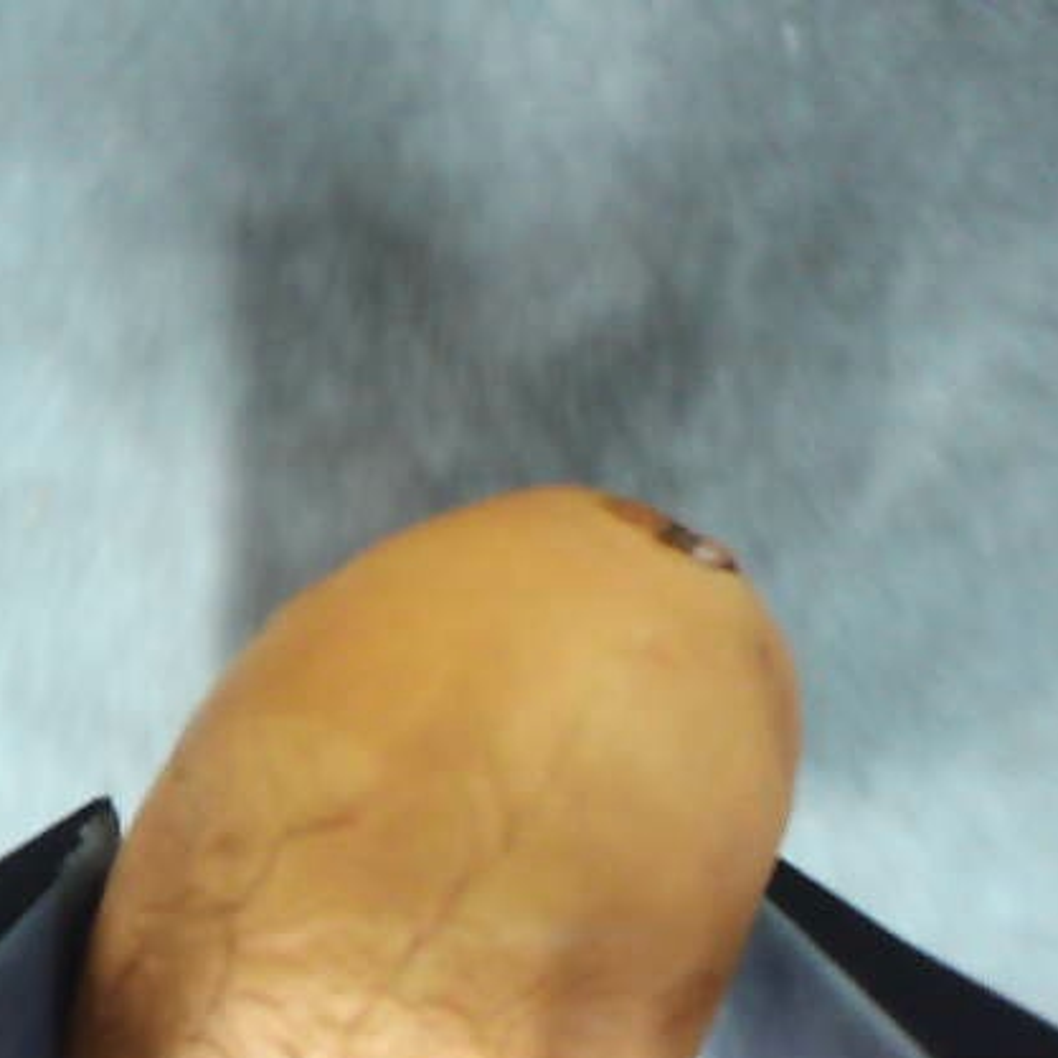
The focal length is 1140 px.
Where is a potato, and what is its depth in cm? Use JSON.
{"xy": [442, 874], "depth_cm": 8.1}
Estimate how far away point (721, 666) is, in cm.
9.0
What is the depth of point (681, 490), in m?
0.13
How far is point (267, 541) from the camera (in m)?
0.14
